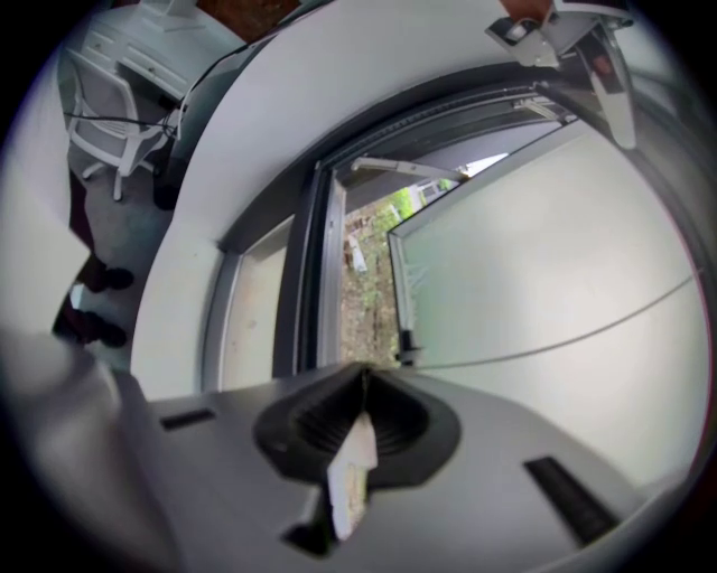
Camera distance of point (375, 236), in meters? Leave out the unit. 2.156
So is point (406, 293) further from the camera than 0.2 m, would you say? yes
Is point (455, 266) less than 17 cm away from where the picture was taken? no
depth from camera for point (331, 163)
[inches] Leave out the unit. 13.2
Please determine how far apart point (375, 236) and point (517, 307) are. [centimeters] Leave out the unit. 199.7
